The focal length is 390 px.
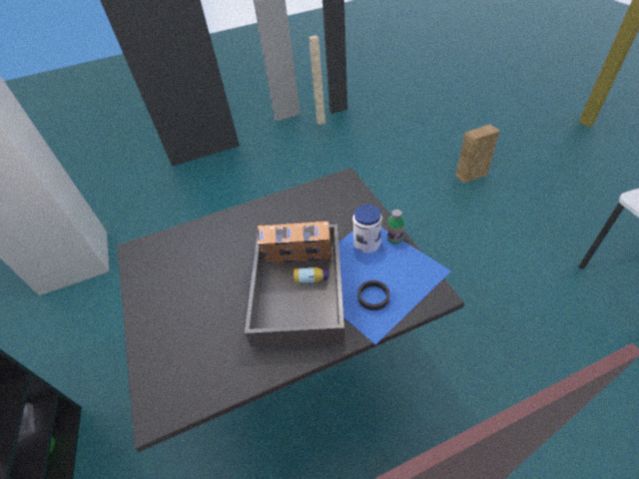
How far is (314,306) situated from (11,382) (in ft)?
3.733

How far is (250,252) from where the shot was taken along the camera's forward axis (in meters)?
1.324

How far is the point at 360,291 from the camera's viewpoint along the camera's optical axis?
1.161 m

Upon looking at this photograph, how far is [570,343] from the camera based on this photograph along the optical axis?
66.77 inches

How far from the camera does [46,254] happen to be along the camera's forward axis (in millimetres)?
1975

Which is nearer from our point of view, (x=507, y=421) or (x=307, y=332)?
(x=507, y=421)

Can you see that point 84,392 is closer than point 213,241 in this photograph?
No

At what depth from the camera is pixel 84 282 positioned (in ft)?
7.078

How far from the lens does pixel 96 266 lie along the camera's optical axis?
214.1cm

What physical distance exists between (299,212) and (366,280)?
0.411m

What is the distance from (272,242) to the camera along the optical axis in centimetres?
114.1

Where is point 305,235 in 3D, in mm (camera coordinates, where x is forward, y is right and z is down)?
(1143, -42, -13)

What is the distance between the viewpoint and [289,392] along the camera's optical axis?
1.651m

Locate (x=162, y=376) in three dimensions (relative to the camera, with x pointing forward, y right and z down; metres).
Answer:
(1.046, -0.417, 0.364)

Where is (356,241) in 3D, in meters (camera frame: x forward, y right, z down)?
(1.259, 0.120, 0.008)

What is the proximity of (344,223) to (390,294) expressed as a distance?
337 mm

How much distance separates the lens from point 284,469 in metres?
1.456

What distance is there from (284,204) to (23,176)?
1161 mm

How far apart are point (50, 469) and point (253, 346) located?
111.0 centimetres

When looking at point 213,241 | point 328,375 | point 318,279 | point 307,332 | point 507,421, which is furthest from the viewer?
point 328,375

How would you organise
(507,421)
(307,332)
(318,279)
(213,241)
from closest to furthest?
1. (507,421)
2. (307,332)
3. (318,279)
4. (213,241)

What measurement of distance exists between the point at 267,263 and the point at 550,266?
1.503 m
